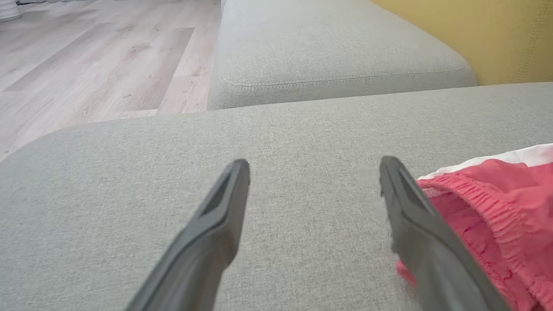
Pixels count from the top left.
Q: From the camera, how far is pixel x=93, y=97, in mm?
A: It's about 1428 millimeters away.
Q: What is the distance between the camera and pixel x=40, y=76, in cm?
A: About 166.7 centimeters from the camera.
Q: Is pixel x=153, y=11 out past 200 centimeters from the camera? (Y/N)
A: Y
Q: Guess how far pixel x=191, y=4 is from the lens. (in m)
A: Roughly 2.986 meters from the viewpoint.
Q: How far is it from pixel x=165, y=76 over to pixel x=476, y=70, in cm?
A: The distance is about 133.1 centimeters.
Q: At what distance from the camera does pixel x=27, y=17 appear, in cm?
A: Somewhere near 281.0 centimeters.
